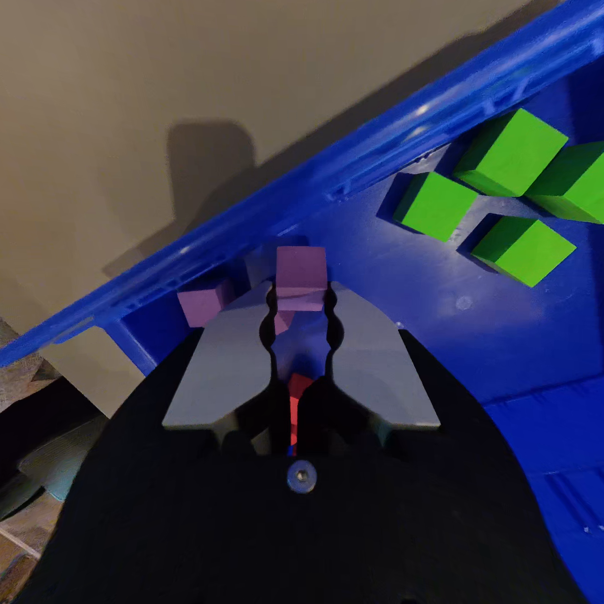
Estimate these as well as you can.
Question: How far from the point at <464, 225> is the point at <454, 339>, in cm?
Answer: roughly 7.7 centimetres

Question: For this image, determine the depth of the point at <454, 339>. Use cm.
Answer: Roughly 17.6 centimetres from the viewpoint.

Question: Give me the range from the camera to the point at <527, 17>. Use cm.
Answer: The camera is 11.1 centimetres from the point at <527, 17>.

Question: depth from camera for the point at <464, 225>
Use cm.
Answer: Roughly 14.6 centimetres.

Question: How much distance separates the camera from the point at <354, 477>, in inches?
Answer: The depth is 2.0 inches.

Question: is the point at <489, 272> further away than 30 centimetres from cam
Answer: No.

